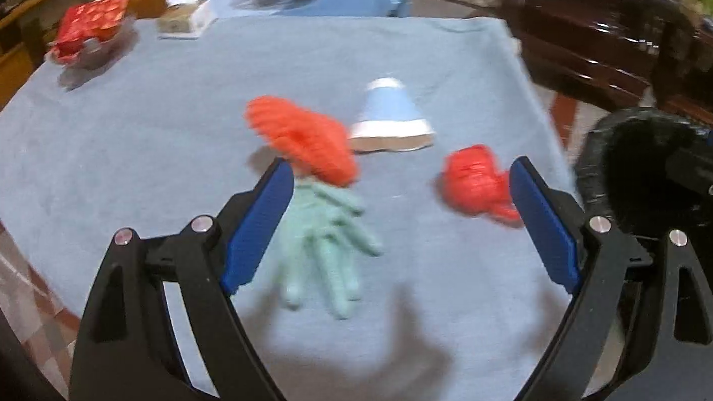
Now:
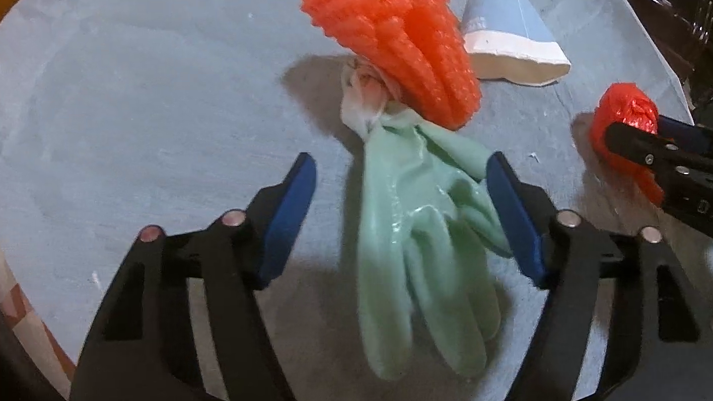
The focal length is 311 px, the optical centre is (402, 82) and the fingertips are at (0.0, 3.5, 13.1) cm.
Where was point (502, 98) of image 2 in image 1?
[380, 162]
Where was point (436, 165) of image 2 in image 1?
[323, 205]
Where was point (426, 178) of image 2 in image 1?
[316, 211]
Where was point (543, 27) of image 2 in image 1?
[414, 110]
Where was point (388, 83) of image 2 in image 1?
[299, 163]
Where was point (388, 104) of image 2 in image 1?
[298, 174]
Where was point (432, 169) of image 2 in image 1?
[319, 207]
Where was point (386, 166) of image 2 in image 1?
[291, 204]
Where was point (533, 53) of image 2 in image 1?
[399, 131]
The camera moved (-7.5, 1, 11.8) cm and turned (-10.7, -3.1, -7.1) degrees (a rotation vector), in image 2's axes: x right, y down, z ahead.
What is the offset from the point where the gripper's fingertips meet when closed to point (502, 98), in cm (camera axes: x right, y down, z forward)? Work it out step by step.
In image 1: (380, 162)
Lens distortion: small
Corrected for the turn = (380, 162) rotated by (10.7, 3.1, 7.1) degrees = (391, 100)
Disparity in x = 391 - 502 = -111 px
Pixels from centre = 391 - 402 = -11 px
Depth = (focal length × move right - pixels from centre × move ahead) / disparity = (311 × (-7.5) - (-11) × 11.8) / (-111) = (-2332.5 - (-129.8)) / (-111) = -2202.7 / (-111) = 19.8 cm
Right of the camera ≈ 6.6 cm
Down from the camera ≈ 1.1 cm
From the fingertips = (right, down, depth) - fingertips = (6.6, 1.1, 19.8) - (0.0, 3.5, 13.1) = (6.6, -2.4, 6.7) cm
Between the fingers? no
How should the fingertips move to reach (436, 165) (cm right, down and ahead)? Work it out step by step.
In image 1: (323, 205)
Lens distortion: too large to triangulate
Depth ≈ 12.9 cm
Right of the camera ≈ 1.5 cm
Down from the camera ≈ 3.6 cm
From the fingertips = (right, down, depth) - fingertips = (1.5, 3.6, 12.9) - (0.0, 3.5, 13.1) = (1.5, 0.1, -0.2) cm
Between the fingers? yes
